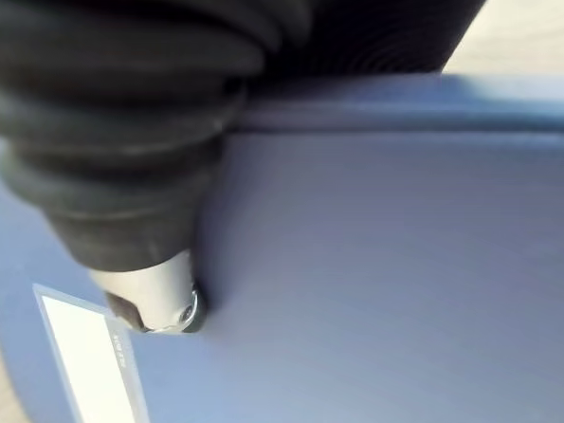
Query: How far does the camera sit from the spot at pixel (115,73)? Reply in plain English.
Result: The spot at pixel (115,73) sits 0.049 meters from the camera.
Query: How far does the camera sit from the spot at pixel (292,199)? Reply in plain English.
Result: The spot at pixel (292,199) sits 0.085 meters from the camera.
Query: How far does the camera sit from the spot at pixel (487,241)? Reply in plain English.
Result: The spot at pixel (487,241) sits 0.076 meters from the camera.
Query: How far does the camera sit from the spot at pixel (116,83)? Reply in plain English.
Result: The spot at pixel (116,83) sits 0.050 meters from the camera.
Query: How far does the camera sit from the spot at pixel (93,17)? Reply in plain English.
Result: The spot at pixel (93,17) sits 0.043 meters from the camera.
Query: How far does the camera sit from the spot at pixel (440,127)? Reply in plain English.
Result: The spot at pixel (440,127) sits 0.071 meters from the camera.
